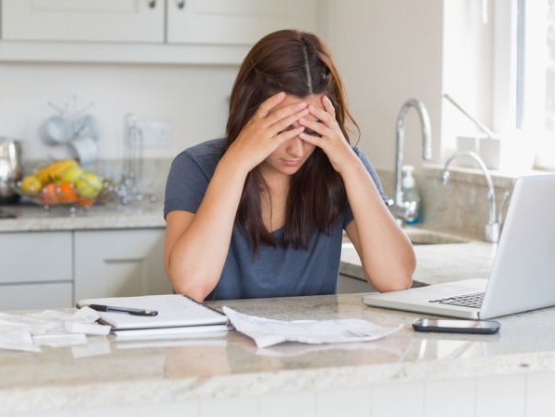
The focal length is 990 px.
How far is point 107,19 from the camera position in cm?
337

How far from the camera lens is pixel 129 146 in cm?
376

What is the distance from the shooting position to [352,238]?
2099 millimetres

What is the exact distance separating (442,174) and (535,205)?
147 centimetres

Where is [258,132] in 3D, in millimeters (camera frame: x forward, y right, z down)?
(1842, -34, -140)

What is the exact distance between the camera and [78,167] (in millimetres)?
3394

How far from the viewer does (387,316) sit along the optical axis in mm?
1666

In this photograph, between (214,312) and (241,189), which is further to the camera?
(241,189)

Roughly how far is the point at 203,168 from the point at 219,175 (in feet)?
0.53

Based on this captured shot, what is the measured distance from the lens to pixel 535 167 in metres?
2.94

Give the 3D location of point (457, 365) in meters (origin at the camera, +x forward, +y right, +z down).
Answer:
(1.34, 0.24, 0.21)

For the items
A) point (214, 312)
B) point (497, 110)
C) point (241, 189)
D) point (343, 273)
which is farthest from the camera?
point (497, 110)

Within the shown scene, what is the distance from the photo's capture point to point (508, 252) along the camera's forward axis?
154cm

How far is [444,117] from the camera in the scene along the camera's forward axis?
3079 millimetres

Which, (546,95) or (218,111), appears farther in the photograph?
(218,111)

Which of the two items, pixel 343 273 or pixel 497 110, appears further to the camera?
pixel 497 110

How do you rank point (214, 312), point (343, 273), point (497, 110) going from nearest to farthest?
point (214, 312), point (343, 273), point (497, 110)

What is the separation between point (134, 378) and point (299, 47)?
0.90 metres

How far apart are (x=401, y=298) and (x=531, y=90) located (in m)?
1.47

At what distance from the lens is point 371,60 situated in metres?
3.47

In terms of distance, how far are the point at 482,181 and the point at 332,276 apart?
95 cm

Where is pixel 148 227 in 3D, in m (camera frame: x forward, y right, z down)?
(3.17, -0.41, 0.06)

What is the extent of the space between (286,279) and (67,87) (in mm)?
1899
